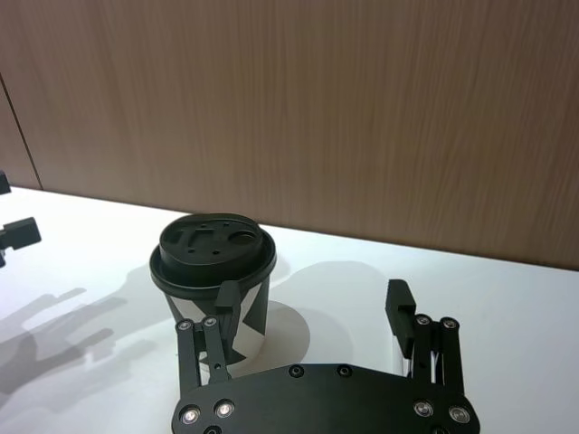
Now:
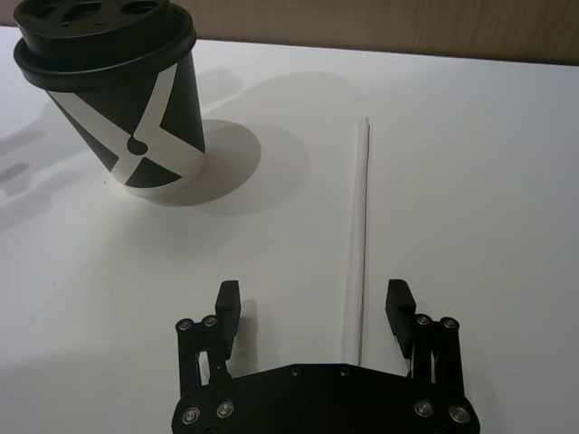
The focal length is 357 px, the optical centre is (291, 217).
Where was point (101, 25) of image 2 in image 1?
[217, 255]
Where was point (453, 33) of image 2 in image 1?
[463, 237]
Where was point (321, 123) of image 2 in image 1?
[359, 310]
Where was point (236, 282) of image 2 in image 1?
out of view
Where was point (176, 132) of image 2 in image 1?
[251, 324]
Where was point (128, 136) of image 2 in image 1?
hidden
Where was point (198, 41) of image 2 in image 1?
hidden
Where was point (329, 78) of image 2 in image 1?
[363, 267]
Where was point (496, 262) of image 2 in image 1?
out of view
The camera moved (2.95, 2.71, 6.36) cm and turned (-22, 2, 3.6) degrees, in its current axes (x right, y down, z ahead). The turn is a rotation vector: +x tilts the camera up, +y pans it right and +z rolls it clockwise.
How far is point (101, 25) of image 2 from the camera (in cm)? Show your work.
Same point in image 1: (217, 255)
Lens distortion: small
With the camera's turn undone = (217, 255) rotated by (22, -2, -3.6) degrees = (199, 120)
Shift in x = 199 − 101 = 98 px
Pixels from centre = 199 − 291 = -92 px
Depth = (focal length × move right − pixels from centre × move ahead) / shift = (357 × 2.95 − (-92) × 6.36) / 98 = (1053.15 − (-585.12)) / 98 = 1638.27 / 98 = 16.7 cm
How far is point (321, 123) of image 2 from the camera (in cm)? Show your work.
Same point in image 1: (359, 310)
Lens distortion: small
With the camera's turn undone = (359, 310) rotated by (22, -2, -3.6) degrees = (346, 167)
Shift in y = 167 − 123 = 44 px
Pixels from centre = 167 − 217 = -50 px
Depth = (focal length × move down − pixels from centre × move ahead) / shift = (357 × 2.71 − (-50) × 6.36) / 44 = (967.47 − (-318)) / 44 = 1285.47 / 44 = 29.2 cm
